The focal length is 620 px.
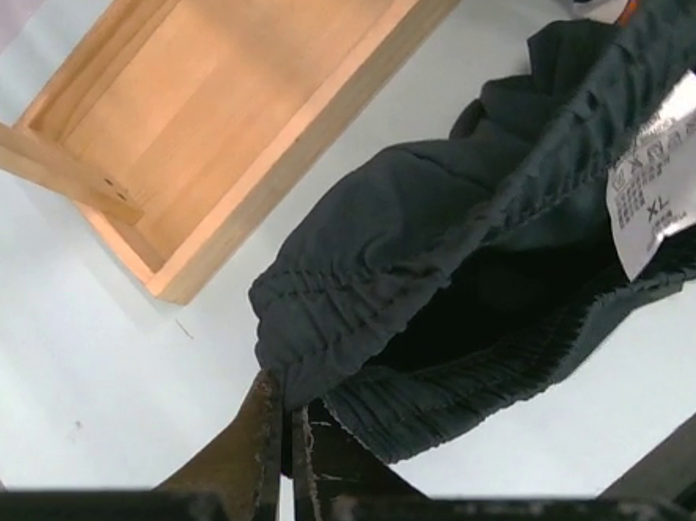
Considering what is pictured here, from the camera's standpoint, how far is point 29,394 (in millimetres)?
562

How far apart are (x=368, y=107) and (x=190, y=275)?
0.204 metres

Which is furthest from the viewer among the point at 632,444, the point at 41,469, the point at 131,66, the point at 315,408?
the point at 131,66

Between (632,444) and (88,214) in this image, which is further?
(88,214)

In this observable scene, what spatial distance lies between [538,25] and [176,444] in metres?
0.450

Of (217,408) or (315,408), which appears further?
(217,408)

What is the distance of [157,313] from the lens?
0.541 metres

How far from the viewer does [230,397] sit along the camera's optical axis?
50.8 centimetres

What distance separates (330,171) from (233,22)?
6.98 inches

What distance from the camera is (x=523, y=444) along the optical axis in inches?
17.51

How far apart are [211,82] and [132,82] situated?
0.085m

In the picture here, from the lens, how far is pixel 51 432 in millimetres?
548

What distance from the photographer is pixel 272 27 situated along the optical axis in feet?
1.841

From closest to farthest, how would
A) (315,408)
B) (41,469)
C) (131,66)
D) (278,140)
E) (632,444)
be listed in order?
(315,408) → (632,444) → (278,140) → (41,469) → (131,66)

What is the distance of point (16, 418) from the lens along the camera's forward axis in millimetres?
561

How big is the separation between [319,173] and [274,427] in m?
0.436

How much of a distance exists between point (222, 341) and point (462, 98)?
28.1cm

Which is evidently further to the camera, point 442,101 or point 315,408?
point 442,101

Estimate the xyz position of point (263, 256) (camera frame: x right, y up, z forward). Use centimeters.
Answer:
(-7.3, 0.3, 52.4)

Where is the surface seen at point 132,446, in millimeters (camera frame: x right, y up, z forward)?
(-192, -166, 523)

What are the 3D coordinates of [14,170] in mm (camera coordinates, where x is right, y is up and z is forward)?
(-235, 64, 418)

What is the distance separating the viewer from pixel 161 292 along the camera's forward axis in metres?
0.489

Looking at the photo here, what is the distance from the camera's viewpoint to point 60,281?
1.892ft
